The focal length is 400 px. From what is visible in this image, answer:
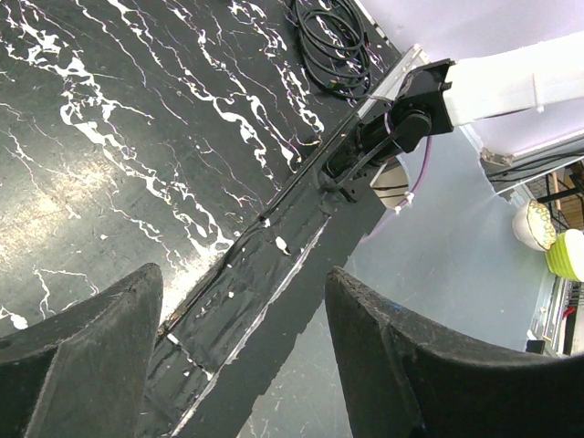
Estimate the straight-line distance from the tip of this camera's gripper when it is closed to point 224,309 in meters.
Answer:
0.272

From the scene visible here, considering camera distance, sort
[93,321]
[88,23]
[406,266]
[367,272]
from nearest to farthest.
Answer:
[93,321] → [88,23] → [367,272] → [406,266]

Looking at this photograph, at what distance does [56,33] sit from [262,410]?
43.4 centimetres

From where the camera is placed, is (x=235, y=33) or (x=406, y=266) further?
(x=406, y=266)

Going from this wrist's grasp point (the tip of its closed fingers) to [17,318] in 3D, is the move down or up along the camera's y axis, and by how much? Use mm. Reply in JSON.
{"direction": "down", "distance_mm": 61}

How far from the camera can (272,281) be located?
0.448 metres

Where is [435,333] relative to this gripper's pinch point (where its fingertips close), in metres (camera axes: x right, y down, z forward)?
(0.049, 0.005, -0.063)

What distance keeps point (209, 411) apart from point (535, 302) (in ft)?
2.239

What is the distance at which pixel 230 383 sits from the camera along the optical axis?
386 millimetres

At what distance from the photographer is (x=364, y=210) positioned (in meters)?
0.568

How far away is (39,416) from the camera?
5.8cm

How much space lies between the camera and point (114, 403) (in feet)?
0.302

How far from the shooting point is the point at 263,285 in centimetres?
44.0

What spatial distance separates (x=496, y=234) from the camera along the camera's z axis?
771 millimetres

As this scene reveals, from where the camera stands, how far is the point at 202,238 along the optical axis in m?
0.408

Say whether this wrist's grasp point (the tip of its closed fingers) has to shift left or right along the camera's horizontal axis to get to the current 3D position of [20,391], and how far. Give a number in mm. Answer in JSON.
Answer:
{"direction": "left", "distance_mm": 20}

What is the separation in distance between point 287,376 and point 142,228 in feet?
0.725

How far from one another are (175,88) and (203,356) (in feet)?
0.959

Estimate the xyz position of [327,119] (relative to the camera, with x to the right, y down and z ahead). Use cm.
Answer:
(4.8, -14.1, 57.3)

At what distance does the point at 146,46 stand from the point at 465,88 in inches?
14.10

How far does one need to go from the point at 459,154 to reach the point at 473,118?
0.307 m

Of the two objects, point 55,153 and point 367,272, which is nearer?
point 55,153

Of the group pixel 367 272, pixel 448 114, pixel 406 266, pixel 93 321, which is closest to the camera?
pixel 93 321

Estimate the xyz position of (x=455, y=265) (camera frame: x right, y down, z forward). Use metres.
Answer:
(0.263, 0.075, 0.668)

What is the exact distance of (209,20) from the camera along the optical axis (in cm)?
49.0

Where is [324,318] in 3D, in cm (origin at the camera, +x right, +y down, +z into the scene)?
(3.7, 12.0, 47.8)

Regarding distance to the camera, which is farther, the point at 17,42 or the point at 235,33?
the point at 235,33
